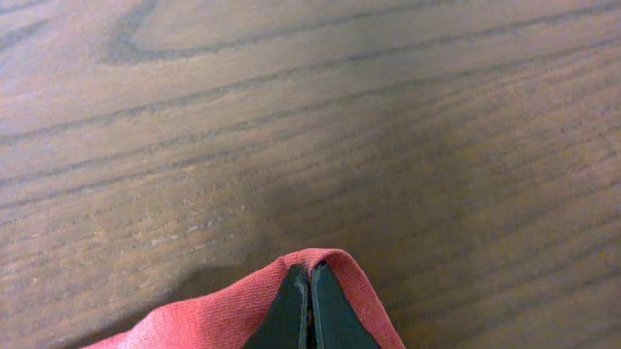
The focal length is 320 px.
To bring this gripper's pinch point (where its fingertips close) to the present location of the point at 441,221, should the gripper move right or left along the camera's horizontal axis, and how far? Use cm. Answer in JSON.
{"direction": "right", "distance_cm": 4.2}

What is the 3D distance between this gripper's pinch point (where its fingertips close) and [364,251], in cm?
2.1

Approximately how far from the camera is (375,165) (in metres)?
0.11

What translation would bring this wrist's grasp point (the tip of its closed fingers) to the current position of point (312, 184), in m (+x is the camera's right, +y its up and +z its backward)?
(0.002, 0.031, -0.013)

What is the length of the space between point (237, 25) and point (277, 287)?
0.10 m

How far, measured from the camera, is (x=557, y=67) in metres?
0.11

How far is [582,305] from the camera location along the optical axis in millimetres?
88

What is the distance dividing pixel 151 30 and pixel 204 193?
80 mm

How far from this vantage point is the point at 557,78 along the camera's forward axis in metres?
0.11

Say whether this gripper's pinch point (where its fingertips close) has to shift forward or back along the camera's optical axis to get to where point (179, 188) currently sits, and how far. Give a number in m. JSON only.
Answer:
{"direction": "forward", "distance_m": 0.019}

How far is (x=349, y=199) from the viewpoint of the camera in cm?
10.4

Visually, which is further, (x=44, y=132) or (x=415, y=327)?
(x=44, y=132)

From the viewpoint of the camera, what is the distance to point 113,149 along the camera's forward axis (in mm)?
122

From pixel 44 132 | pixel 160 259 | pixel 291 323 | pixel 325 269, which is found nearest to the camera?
pixel 291 323

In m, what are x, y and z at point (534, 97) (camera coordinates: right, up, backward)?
(0.077, 0.026, -0.106)

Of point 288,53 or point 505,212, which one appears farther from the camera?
point 288,53

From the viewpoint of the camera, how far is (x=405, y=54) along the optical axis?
0.384 feet

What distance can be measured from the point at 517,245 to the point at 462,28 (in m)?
0.08

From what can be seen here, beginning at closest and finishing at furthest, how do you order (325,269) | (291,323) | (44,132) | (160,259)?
(291,323) < (325,269) < (160,259) < (44,132)

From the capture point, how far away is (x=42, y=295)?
10.9 cm

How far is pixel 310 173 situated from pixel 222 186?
0.03 meters

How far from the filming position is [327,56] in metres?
0.12

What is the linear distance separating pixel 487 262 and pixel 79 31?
0.19 m

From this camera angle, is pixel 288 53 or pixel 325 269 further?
pixel 288 53

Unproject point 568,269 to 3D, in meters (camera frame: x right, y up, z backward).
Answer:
(0.076, -0.028, -0.091)

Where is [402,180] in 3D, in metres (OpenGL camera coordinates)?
(0.031, -0.003, -0.104)
